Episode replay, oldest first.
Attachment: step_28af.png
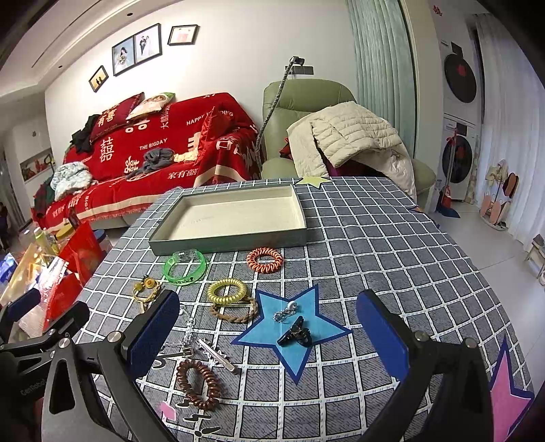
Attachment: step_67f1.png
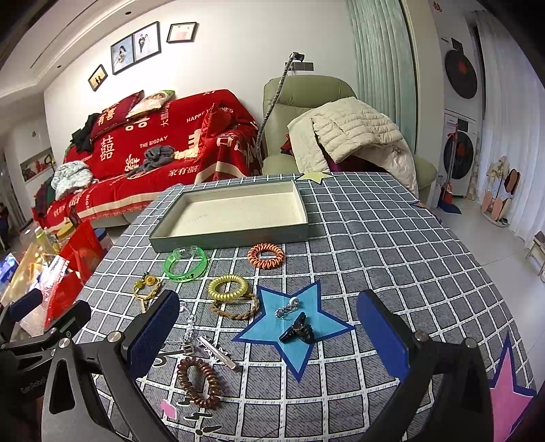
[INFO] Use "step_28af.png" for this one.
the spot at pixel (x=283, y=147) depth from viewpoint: 122.4 cm
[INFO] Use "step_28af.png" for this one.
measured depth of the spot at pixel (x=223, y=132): 129.3 cm
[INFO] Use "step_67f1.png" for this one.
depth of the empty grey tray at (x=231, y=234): 34.2 cm
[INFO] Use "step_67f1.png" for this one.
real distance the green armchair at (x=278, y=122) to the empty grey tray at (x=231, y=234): 119.5 cm
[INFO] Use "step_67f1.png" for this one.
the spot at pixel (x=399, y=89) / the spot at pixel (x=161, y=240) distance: 153.5 cm
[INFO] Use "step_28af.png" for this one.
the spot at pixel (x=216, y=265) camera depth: 33.7 cm
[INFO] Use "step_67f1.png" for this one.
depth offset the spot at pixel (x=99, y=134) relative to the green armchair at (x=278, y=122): 22.8 cm
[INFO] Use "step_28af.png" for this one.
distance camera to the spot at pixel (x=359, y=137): 70.8 cm
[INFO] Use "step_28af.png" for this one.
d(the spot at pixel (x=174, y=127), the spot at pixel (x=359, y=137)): 155.3 cm
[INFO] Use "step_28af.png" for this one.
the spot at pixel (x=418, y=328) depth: 19.2 cm
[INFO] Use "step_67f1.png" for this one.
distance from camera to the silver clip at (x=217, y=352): 19.8 cm
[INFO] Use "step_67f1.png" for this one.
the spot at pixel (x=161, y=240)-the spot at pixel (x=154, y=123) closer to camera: The spot at pixel (x=161, y=240)
